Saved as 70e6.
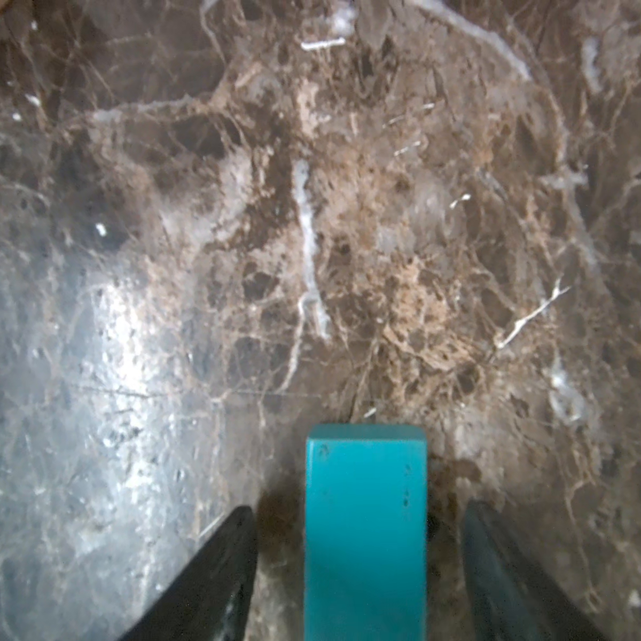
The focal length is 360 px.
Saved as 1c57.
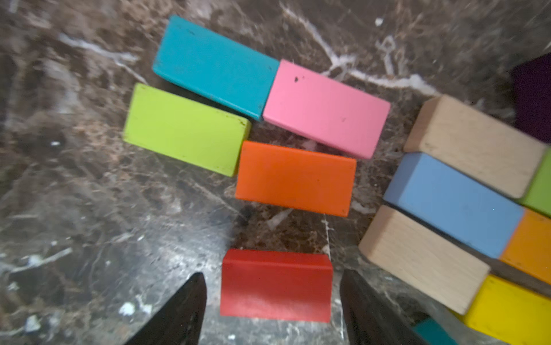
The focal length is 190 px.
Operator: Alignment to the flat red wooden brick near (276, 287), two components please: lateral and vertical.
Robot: Right by 0.0 cm, down by 0.9 cm
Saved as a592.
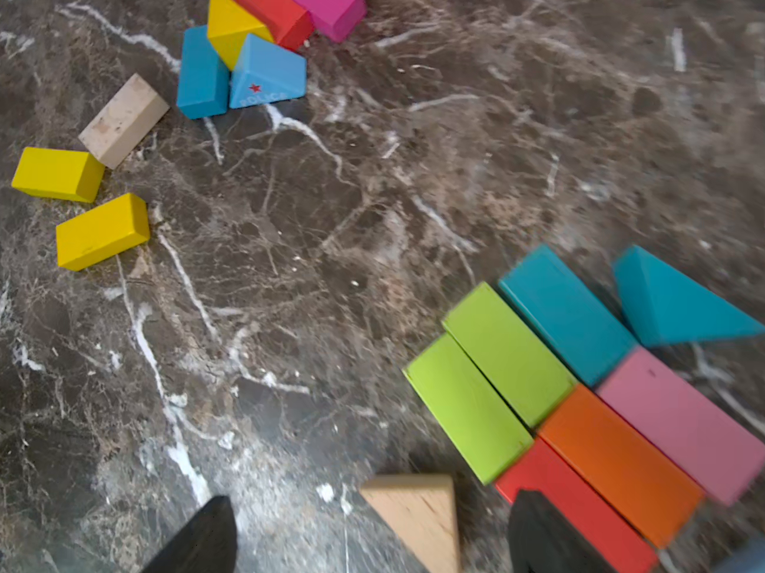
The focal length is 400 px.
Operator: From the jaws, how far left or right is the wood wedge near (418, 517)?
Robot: Right by 1.7 cm
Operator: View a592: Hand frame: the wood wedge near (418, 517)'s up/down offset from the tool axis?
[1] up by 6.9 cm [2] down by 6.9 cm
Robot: [2]
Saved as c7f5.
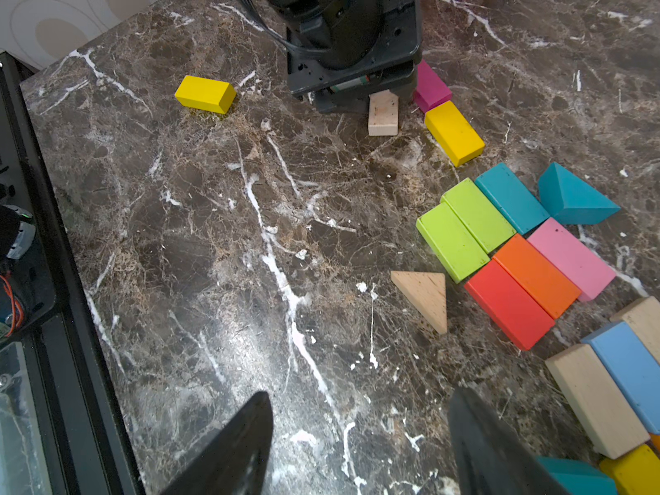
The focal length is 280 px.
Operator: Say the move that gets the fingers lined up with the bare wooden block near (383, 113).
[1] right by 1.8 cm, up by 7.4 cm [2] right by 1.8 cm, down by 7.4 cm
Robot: [1]
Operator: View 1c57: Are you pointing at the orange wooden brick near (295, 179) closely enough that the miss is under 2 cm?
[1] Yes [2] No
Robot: [2]
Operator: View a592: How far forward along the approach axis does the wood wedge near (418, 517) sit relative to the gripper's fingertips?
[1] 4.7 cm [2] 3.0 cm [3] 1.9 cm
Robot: [1]
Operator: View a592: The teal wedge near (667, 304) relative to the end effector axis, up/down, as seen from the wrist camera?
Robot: Up by 0.8 cm
